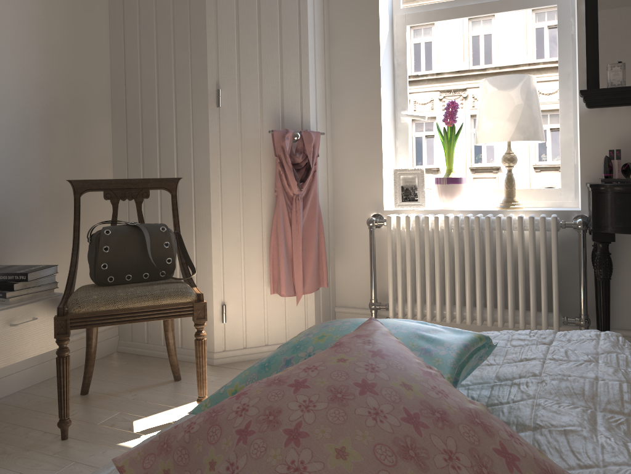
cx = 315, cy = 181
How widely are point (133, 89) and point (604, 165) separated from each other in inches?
89.0

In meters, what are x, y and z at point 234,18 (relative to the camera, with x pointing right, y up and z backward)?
(-0.39, 0.79, -2.63)

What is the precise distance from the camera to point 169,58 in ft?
8.77

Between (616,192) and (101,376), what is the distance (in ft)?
7.62

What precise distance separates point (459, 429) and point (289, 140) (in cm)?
221

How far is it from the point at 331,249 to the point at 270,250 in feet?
1.54

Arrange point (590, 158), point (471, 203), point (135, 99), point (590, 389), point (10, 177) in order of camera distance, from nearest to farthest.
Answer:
point (590, 389) < point (10, 177) < point (590, 158) < point (135, 99) < point (471, 203)

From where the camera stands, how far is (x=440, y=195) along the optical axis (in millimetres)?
2834

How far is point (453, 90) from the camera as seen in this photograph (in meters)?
3.00

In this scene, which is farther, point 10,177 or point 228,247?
point 228,247

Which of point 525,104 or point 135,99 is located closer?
point 525,104

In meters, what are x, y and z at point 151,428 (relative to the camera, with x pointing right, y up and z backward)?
(-0.58, -0.87, -1.93)

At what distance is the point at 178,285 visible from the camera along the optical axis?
2064mm

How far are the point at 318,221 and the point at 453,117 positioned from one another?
88cm

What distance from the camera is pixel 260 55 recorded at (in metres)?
2.68

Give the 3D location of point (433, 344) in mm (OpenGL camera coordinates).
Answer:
(176, -241, -810)

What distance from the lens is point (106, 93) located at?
9.22 ft

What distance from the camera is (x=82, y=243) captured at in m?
2.64

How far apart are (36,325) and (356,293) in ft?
5.21

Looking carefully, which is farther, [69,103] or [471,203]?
[471,203]

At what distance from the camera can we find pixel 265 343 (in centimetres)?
269

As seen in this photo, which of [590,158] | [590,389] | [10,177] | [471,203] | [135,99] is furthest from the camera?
[471,203]

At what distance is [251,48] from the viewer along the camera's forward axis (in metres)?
2.66
